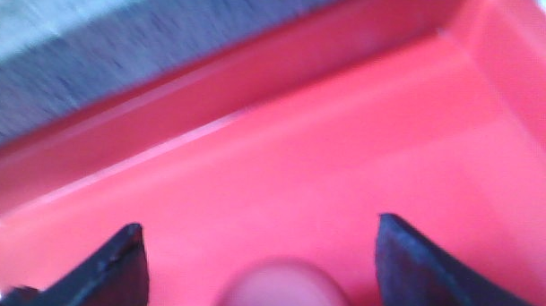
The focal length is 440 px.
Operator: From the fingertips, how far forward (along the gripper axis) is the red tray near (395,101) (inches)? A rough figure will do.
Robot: 4 in
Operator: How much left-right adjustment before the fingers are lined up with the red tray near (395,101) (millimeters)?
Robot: right 63 mm
